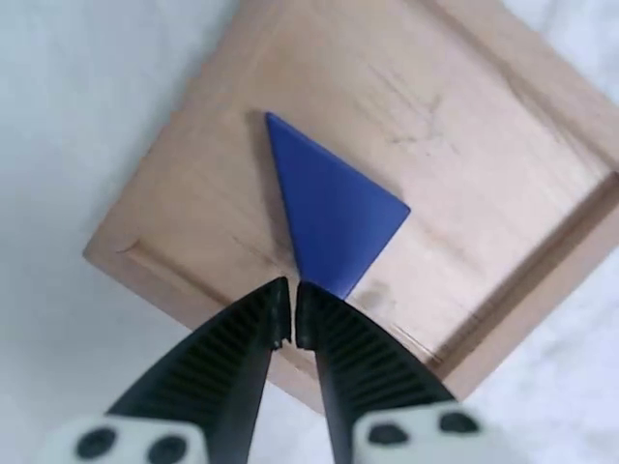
The spot at (384,386): less than 2 inches from camera?
no
What is the depth value of the flat blue triangle at (333,208) in inches?
4.8
Determine whether the square wooden tray at (465,126) is located at a distance greater than 10 inches from the camera.
no
